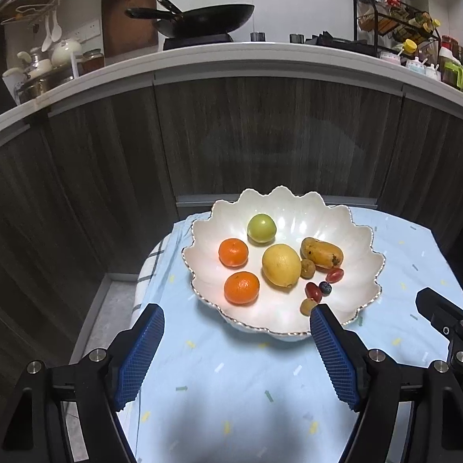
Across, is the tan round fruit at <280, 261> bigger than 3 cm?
yes

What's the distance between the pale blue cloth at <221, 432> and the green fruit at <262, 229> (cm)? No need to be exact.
30 cm

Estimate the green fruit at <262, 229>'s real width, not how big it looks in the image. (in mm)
47 mm

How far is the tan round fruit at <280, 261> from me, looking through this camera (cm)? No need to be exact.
32 cm

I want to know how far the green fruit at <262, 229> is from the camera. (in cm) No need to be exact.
39 cm

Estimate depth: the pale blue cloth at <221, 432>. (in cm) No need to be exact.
21 cm

